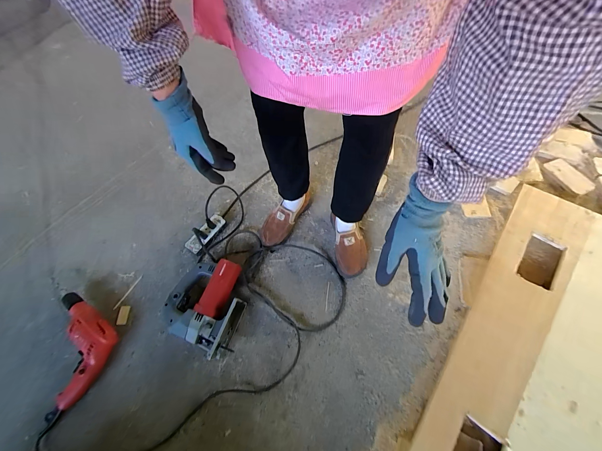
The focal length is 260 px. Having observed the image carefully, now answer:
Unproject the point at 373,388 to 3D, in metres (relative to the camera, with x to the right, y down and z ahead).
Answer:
(0.173, 0.393, 0.629)

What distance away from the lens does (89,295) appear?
0.723 meters

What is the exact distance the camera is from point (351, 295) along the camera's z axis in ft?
2.441

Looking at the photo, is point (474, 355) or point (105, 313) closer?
point (474, 355)

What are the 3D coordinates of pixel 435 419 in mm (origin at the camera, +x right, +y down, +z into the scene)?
(269, 388, 525)

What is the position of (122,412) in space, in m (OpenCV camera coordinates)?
(-0.431, 0.452, 0.633)

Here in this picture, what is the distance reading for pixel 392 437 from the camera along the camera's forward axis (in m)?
0.583

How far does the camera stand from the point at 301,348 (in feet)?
2.234

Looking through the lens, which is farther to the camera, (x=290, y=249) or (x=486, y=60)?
(x=290, y=249)

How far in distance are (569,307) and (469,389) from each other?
1.034ft

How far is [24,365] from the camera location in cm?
65.0

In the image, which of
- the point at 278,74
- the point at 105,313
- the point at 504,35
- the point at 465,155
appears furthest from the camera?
the point at 105,313

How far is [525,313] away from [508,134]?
59.3cm

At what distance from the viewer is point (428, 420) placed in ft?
1.729

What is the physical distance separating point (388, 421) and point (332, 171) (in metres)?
0.738

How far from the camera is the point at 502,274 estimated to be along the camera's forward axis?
0.650m

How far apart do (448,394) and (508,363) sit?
152mm

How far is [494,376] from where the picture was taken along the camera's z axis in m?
0.553

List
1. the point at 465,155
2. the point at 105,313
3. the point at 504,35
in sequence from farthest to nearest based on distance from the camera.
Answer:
the point at 105,313
the point at 465,155
the point at 504,35

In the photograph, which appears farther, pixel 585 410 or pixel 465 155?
pixel 585 410

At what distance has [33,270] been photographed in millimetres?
771

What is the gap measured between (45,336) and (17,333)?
73mm

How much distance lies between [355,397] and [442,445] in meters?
0.186
